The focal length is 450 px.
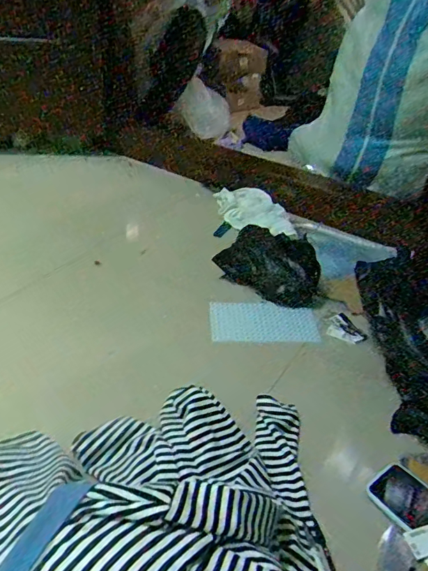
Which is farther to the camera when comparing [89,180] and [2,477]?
[89,180]

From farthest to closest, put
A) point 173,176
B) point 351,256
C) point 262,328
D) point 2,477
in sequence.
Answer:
point 173,176 > point 351,256 > point 262,328 > point 2,477

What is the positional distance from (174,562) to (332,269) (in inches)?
41.95

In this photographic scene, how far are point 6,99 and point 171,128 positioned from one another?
56.3cm

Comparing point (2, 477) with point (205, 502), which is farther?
point (2, 477)

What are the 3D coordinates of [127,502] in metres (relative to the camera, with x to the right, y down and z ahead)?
(-0.090, 0.226, 0.466)

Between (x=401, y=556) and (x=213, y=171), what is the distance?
1.200m

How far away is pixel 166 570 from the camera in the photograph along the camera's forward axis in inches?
16.86

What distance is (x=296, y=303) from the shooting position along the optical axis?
104.2cm

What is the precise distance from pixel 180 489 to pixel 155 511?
0.041m

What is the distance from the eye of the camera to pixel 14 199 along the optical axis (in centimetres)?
130.9

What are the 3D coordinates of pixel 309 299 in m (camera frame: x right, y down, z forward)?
(0.221, 0.031, 1.026)

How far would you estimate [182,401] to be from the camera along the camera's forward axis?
2.374 feet

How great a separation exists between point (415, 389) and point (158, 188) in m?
0.928

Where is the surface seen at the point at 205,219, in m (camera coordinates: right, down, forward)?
(-0.023, -0.192, 1.298)

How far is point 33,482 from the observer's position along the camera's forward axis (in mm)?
534

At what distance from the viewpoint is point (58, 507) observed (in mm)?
462

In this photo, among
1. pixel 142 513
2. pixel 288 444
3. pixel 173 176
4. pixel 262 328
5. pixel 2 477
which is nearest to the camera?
pixel 142 513

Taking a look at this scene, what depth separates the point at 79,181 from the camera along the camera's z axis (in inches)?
53.20

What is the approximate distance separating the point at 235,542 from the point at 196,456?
0.213 metres

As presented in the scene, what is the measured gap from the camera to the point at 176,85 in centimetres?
132.4

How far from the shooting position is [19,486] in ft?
1.716

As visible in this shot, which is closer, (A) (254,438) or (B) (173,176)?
(A) (254,438)
